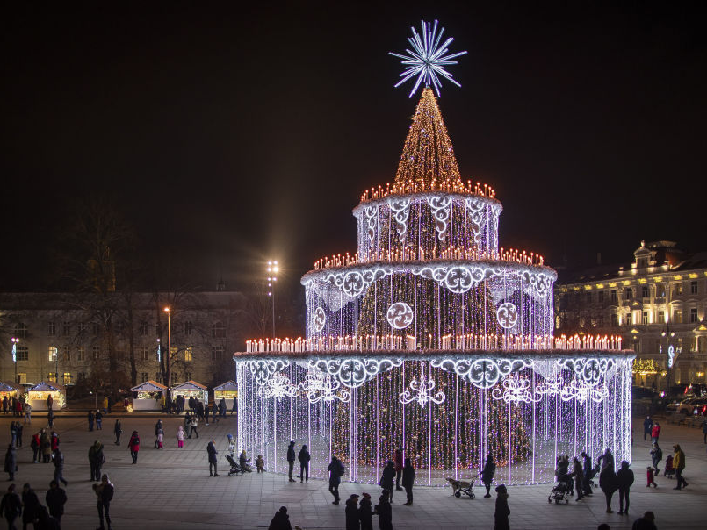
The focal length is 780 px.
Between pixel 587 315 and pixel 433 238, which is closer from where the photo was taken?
pixel 433 238

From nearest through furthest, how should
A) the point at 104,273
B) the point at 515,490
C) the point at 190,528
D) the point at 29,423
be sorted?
1. the point at 190,528
2. the point at 515,490
3. the point at 29,423
4. the point at 104,273

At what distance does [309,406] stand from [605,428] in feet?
29.0

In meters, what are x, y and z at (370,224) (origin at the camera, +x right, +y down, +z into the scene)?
(0.57, -1.38, 26.40)

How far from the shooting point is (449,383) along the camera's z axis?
2290cm

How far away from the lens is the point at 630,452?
2436cm

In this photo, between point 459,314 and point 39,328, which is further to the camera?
point 39,328

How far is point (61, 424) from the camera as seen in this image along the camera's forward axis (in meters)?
44.4

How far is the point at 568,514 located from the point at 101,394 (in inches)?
1730

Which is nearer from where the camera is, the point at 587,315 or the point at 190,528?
the point at 190,528

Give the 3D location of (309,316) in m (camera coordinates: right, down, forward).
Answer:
(-1.49, 1.75, 26.81)

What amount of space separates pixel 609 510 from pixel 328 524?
675cm

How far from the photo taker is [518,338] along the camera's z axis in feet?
72.6

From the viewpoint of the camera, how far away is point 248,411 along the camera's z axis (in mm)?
26242

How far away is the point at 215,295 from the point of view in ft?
246

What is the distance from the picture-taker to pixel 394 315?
78.0 ft

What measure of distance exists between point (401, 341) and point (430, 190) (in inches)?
200

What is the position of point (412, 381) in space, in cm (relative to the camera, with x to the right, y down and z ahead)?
(166, 329, 2212)

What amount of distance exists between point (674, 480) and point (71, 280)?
151ft

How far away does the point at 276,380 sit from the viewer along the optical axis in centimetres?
2435

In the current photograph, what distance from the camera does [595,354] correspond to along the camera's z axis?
22.1 meters

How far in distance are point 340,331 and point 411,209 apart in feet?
14.9

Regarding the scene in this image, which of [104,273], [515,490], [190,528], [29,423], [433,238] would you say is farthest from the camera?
[104,273]
